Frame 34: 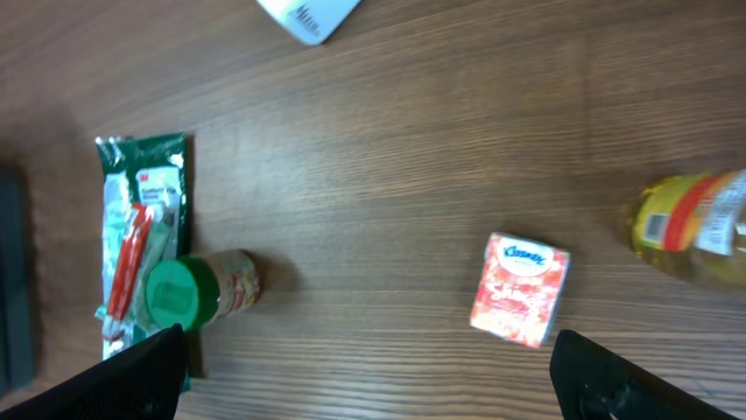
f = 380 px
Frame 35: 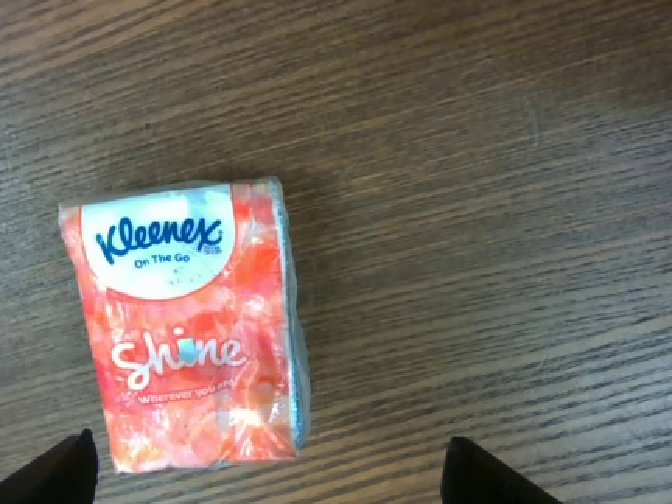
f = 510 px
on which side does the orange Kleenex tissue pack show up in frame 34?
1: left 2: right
2
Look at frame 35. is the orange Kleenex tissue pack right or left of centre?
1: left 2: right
1
